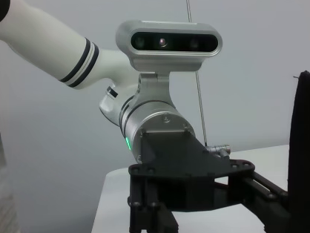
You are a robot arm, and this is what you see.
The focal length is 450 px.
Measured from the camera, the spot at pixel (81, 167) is 34.2 inches away.
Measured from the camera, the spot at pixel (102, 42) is 32.1 inches away.
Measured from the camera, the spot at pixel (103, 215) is 24.4 inches away.
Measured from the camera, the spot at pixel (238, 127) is 33.5 inches away.
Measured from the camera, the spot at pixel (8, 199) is 108.3 inches away.
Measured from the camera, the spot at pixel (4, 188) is 116.4 inches away.
